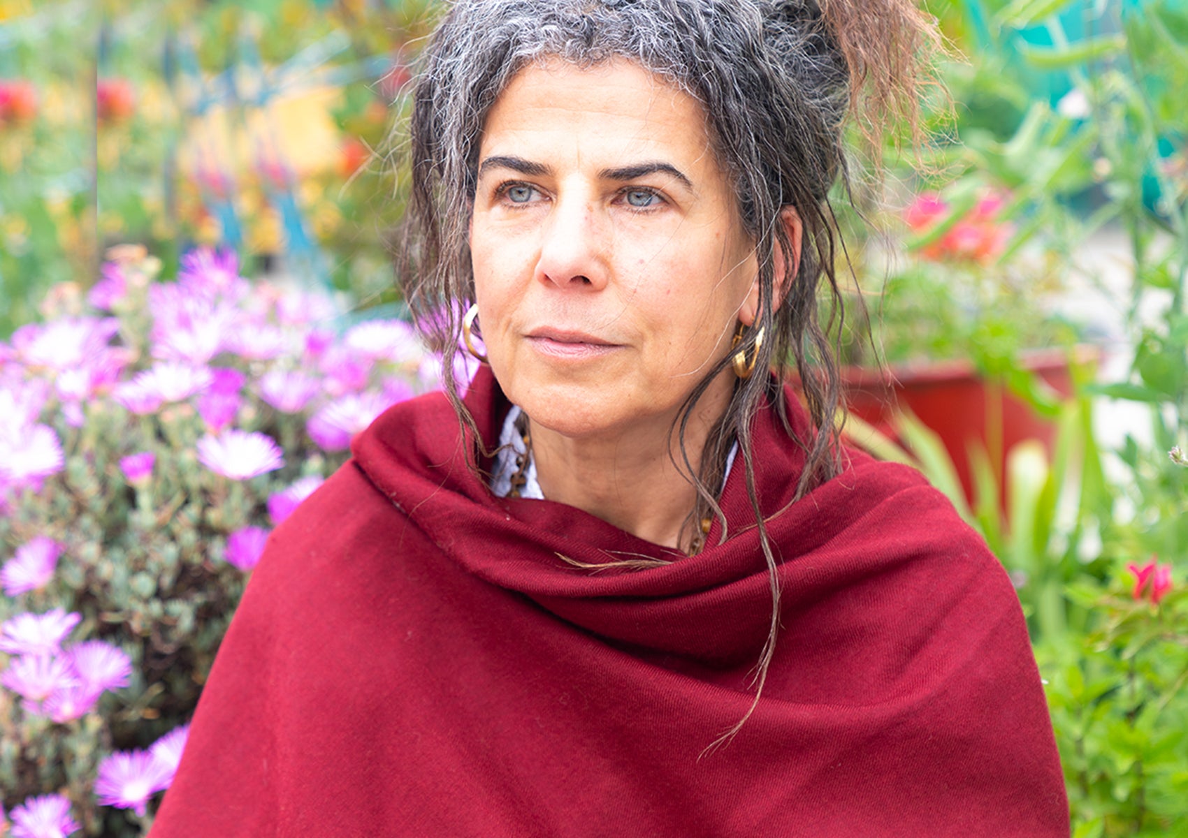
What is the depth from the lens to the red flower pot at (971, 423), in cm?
217.8
